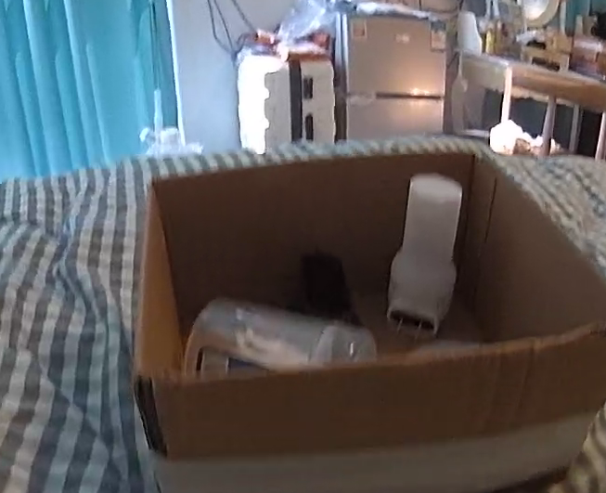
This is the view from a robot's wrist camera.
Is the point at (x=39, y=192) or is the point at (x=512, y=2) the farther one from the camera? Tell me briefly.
Farther: the point at (x=512, y=2)

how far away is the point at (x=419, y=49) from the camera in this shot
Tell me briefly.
200.7 centimeters or so.

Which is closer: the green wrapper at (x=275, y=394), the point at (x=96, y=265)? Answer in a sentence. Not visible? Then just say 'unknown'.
unknown

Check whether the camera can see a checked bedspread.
yes

